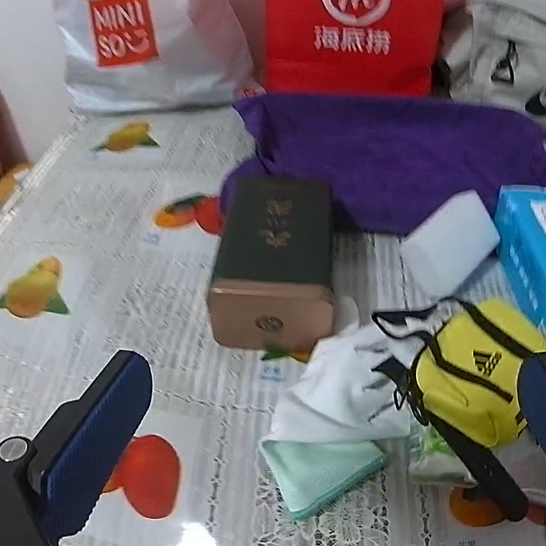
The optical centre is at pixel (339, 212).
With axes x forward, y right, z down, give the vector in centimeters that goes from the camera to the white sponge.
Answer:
(33.6, 9.4, 0.6)
